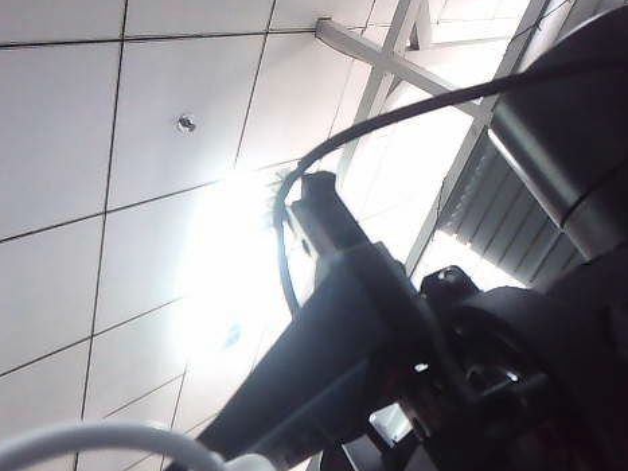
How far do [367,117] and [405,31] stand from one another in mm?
296

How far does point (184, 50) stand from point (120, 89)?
0.225 metres

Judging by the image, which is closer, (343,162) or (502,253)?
(502,253)

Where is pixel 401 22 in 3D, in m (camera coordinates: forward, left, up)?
(1.939, -0.271, 0.664)

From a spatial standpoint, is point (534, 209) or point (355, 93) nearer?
point (534, 209)

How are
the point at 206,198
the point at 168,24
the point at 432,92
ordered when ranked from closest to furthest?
1. the point at 168,24
2. the point at 432,92
3. the point at 206,198

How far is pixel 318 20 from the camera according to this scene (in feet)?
6.873

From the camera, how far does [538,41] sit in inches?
67.19

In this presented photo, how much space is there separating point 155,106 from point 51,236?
0.490 meters

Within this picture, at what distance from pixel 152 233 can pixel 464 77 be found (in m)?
1.285

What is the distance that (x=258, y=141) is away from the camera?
2245mm

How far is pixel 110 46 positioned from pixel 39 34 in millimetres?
195

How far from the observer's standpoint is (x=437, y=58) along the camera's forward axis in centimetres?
217.7

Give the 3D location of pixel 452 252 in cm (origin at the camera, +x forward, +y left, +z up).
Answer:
(207.0, -46.2, -5.7)

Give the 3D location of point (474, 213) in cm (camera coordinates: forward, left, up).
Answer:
(198.8, -51.0, 7.1)

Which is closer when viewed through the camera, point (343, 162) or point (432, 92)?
point (432, 92)

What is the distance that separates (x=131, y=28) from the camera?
5.165 feet

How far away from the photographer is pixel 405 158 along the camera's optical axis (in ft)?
10.052

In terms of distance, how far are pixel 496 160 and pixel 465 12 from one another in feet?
3.511

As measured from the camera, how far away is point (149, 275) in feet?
7.282

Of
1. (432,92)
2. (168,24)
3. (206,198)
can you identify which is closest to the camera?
(168,24)

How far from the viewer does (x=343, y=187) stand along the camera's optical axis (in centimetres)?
238.5

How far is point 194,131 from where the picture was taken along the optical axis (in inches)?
77.30
